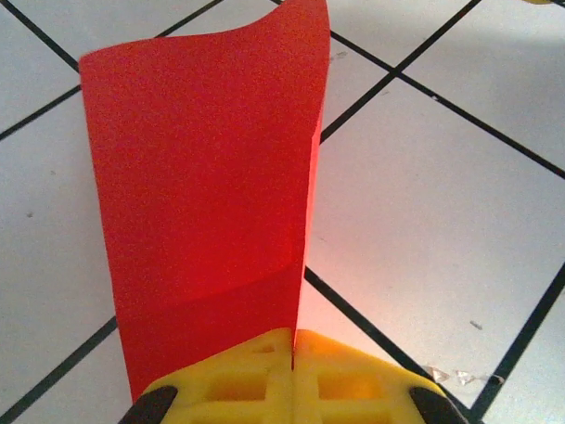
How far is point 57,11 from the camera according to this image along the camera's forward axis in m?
0.19

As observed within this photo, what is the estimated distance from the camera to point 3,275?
12.9 centimetres

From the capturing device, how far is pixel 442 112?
0.16 m

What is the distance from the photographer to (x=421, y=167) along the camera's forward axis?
14.6 centimetres

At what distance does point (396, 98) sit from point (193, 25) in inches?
4.27

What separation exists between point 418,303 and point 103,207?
0.388ft

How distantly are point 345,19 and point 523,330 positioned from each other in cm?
16.1

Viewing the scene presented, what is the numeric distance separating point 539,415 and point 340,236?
80 mm

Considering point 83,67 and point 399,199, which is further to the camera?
point 83,67

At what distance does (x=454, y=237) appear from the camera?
13.3 cm

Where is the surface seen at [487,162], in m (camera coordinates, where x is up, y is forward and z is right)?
(0.020, 0.147, 0.083)

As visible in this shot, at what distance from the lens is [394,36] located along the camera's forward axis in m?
0.18

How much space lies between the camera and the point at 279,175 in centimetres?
14.0

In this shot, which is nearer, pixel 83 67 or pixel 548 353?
pixel 548 353

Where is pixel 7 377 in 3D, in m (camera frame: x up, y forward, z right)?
(-0.051, 0.114, -0.086)

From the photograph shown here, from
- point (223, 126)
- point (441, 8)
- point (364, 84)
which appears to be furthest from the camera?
point (441, 8)

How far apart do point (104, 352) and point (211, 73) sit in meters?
0.11

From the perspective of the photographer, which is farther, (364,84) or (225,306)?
(364,84)

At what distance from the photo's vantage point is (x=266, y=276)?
12.6 centimetres

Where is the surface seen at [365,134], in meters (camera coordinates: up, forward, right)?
(0.033, 0.154, 0.035)

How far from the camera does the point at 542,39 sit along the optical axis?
179 mm

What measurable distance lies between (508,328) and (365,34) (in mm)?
146

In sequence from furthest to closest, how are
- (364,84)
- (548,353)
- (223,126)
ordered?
1. (364,84)
2. (223,126)
3. (548,353)
